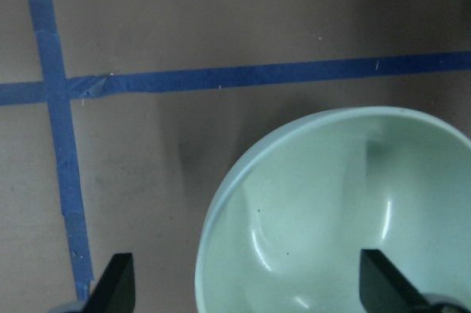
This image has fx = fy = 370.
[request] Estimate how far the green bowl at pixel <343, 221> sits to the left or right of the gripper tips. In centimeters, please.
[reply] 5.8 cm right
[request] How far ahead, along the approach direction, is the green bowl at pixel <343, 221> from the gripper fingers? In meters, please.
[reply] 0.046 m
